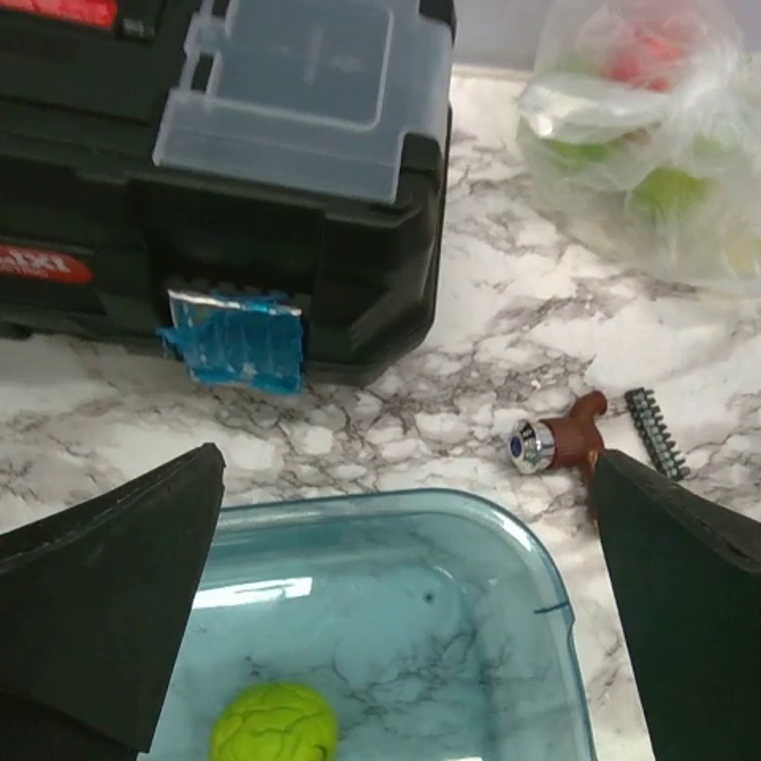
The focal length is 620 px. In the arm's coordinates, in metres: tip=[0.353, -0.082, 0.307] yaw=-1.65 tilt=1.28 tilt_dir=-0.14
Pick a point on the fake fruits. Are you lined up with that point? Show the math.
Fake fruits: at (665, 191)
Going straight down, the gripper lands at: (342, 580)
Offset right in the image: about 0.224 m
Offset up in the image: about 0.278 m
Image right, in the arm's axes = (cos(yaw), sin(yaw)) = (cos(-1.65), sin(-1.65)) = (-0.079, -0.997)
Image up, in the arm's axes = (-sin(yaw), cos(yaw)) = (0.997, -0.079)
Move = offset right * image right + offset up * image up = 0.224 * (-0.079, -0.997) + 0.278 * (0.997, -0.079) = (0.259, -0.245) m
New position = tip + move = (0.353, -0.082) + (0.259, -0.245) = (0.612, -0.327) m
Length of the move = sqrt(0.259^2 + (-0.245)^2) = 0.357 m
Lined up (within 0.02 m)? 0.357 >= 0.02, so no
